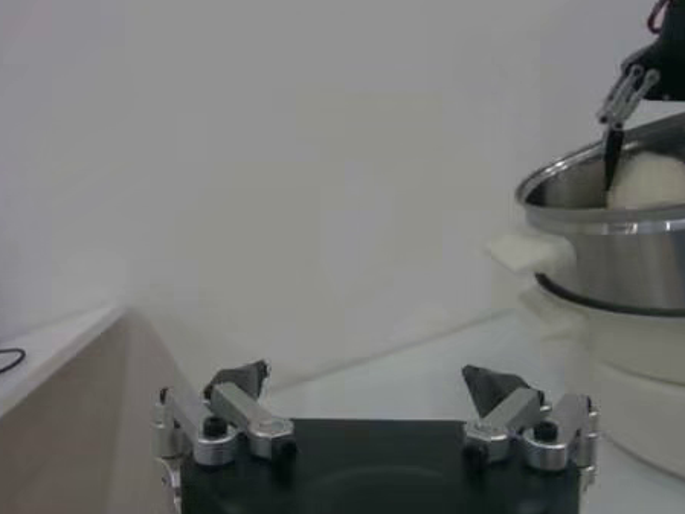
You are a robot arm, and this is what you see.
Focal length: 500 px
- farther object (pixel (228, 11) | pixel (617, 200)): pixel (228, 11)
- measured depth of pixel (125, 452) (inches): 31
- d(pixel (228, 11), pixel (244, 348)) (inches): 18
